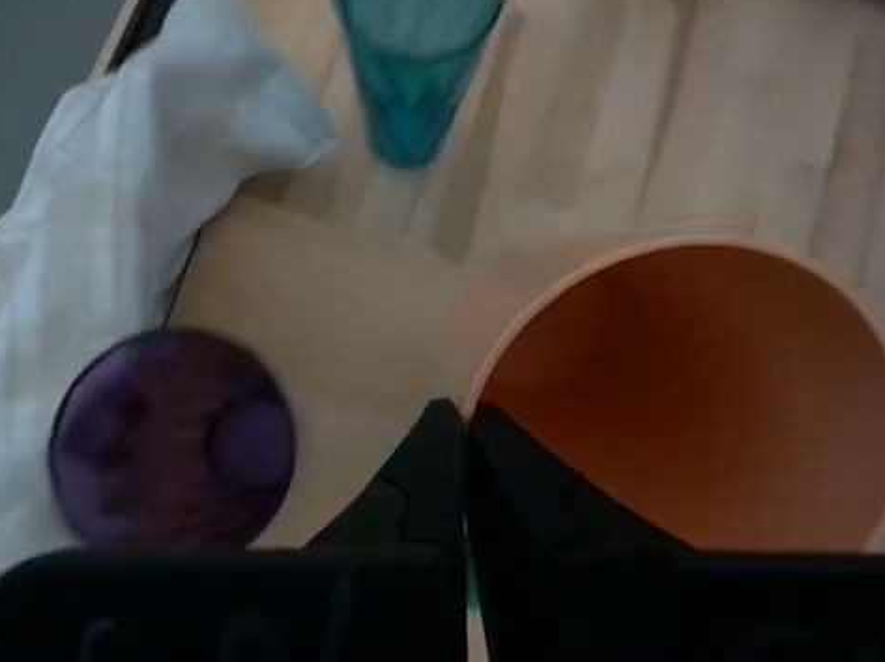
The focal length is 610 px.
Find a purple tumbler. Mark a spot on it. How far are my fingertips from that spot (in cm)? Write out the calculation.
Where the fingertips would meet: at (469, 436), depth ≈ 11.0 cm
Purple tumbler: at (173, 438), depth ≈ 23.8 cm
Forward = object depth - fingertip depth = 23.8 - 11.0 = 12.8 cm
Right of the fingertips ≈ -10.5 cm
Down from the fingertips ≈ 2.3 cm
Distance = sqrt(forward^2 + right^2 + down^2) = sqrt(12.8^2 + (-10.5)^2 + 2.3^2) = 16.7 cm
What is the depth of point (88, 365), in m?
0.232
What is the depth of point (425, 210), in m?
0.461
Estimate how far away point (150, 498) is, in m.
0.232
